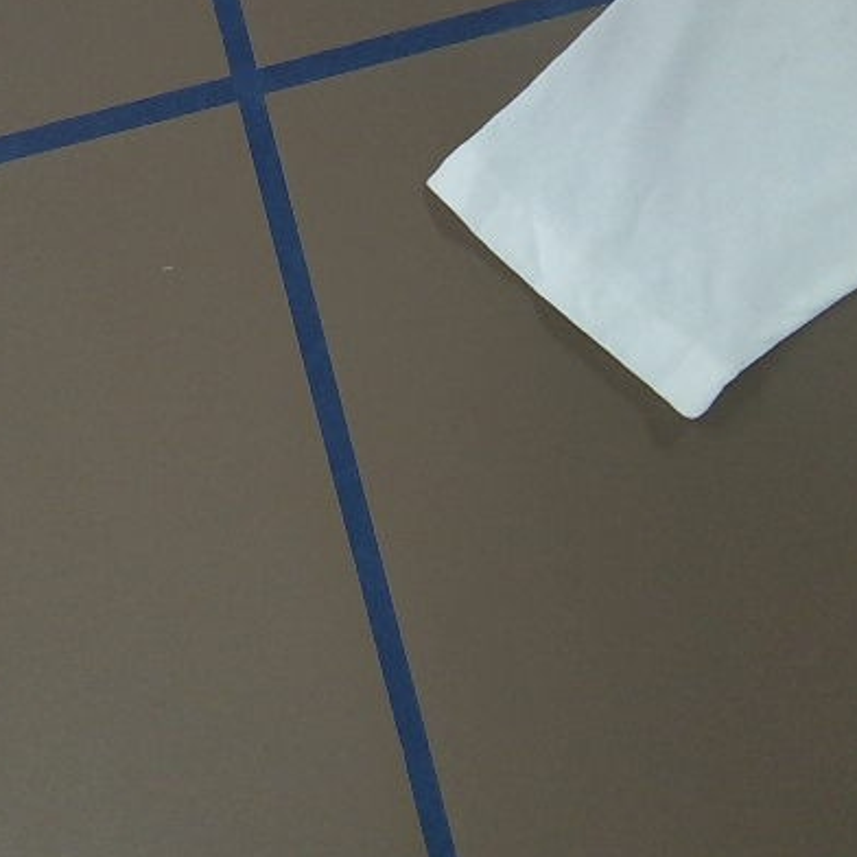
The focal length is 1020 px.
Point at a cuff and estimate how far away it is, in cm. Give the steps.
Position in the image: (587, 276)
Edge pixels: (442, 169), (717, 395)
Apparent size = √((717 − 442)² + (395 − 169)²) = 356 px
Real size ≈ 12.8 cm
Depth = focal length × real size ÷ apparent size = 1020 × 12.8 ÷ 356 = 36.7 cm
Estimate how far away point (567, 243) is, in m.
0.373
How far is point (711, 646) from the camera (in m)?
0.369
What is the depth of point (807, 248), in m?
0.371
